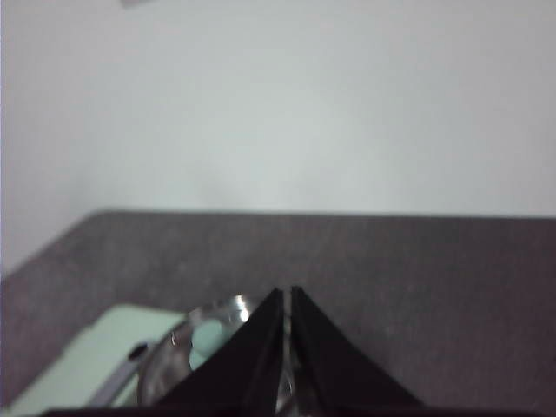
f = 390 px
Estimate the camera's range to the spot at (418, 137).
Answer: 663 millimetres
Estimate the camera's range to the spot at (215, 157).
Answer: 850 millimetres
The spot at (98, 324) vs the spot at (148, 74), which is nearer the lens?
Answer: the spot at (98, 324)
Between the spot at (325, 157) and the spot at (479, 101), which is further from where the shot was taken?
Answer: the spot at (325, 157)
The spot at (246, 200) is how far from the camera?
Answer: 886 millimetres
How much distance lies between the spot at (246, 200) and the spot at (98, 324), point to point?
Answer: 428 millimetres
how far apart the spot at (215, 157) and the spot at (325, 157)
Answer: 249 millimetres
